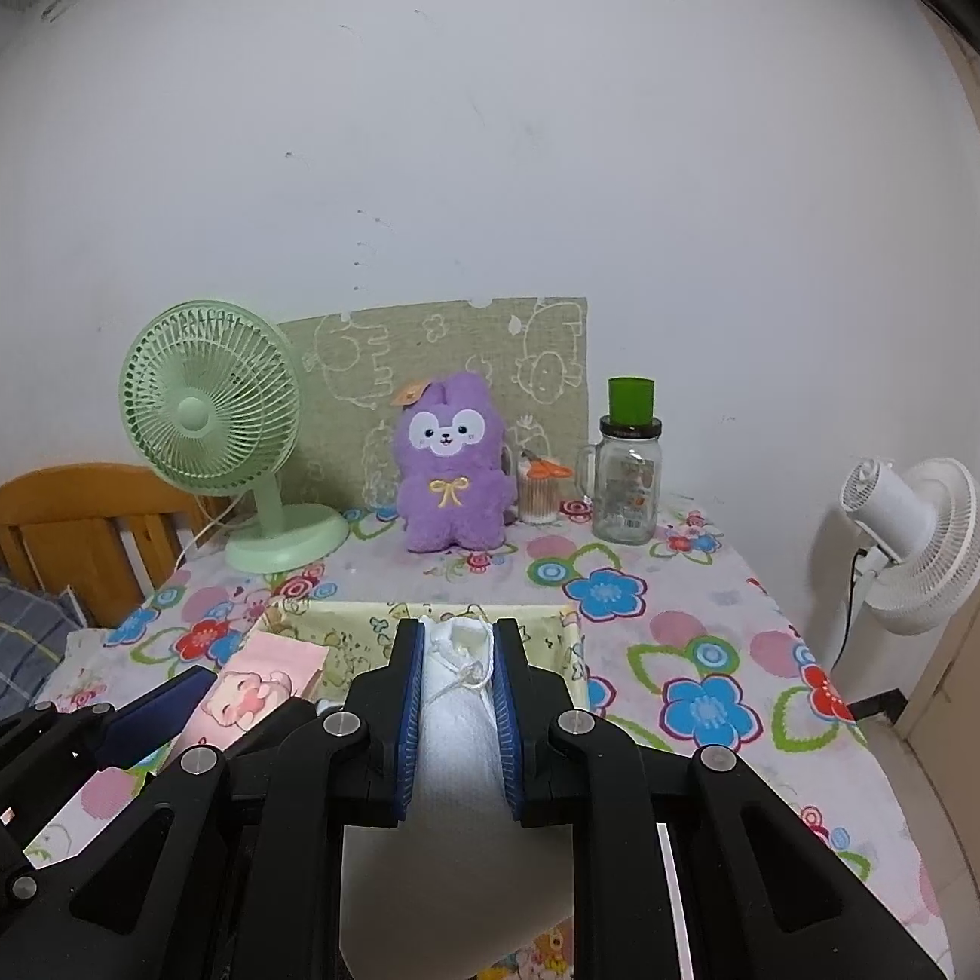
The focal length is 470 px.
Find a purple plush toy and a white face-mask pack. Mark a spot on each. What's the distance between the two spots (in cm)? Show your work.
Purple plush toy: pixel (452, 498), depth ~ 51.7 cm
White face-mask pack: pixel (444, 892), depth ~ 7.1 cm
Difference in the image plane ~ 9.6 cm
Depth difference = 51.7 - 7.1 = 44.6 cm
Straight-line distance = sqrt(difference in the image plane**2 + depth difference**2) = sqrt(9.6**2 + 44.6**2) = 45.6 cm
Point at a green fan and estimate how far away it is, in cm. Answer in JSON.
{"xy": [209, 396], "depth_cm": 39.5}
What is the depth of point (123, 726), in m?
0.105
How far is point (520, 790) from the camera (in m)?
0.067
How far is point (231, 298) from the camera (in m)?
0.562
